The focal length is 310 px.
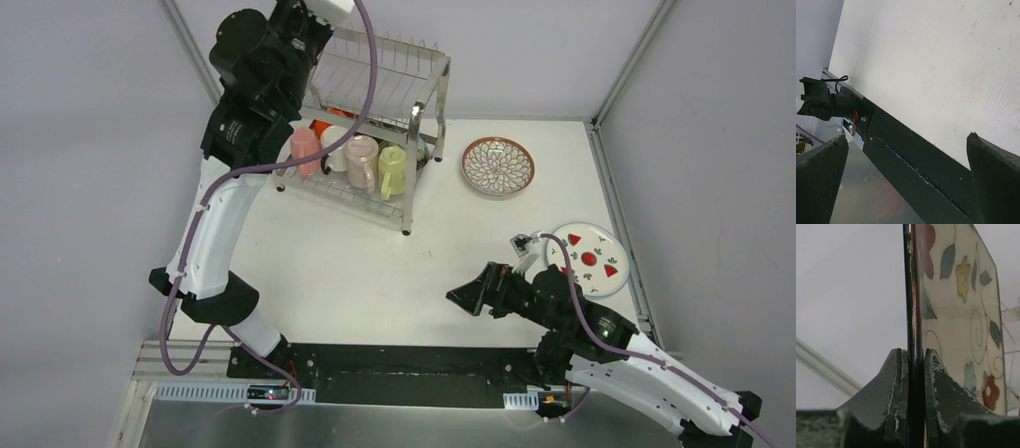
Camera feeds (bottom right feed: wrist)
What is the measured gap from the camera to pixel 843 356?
27.42 inches

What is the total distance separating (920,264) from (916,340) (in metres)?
0.034

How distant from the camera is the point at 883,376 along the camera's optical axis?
0.105 m

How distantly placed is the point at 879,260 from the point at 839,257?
0.069m

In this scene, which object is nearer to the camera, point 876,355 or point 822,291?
point 822,291

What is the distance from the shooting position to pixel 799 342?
64.6 cm

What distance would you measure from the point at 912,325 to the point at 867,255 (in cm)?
43.2

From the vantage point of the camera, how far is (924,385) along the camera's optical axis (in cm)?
9.8

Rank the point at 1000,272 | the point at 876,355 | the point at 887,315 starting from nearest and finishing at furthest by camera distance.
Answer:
the point at 1000,272
the point at 887,315
the point at 876,355

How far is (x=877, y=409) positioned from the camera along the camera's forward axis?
0.260ft

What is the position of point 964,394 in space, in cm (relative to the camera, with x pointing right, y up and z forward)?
(1.7, -1.7, 9.1)

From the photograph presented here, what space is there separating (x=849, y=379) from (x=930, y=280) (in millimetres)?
619

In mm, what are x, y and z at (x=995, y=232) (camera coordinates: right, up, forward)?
(146, 171, 499)

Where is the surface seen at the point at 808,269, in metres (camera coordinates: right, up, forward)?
(-0.176, 0.118, 0.553)

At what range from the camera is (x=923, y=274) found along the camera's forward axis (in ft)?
0.454

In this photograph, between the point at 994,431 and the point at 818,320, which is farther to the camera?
the point at 818,320

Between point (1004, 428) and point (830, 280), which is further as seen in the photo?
point (830, 280)

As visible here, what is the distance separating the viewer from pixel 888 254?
53.2cm

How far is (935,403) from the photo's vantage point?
0.275 ft

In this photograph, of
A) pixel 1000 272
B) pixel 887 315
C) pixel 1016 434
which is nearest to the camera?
pixel 1016 434

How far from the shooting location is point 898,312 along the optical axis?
0.617 metres

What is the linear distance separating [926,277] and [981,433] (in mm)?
116

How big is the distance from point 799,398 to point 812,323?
6.29 inches
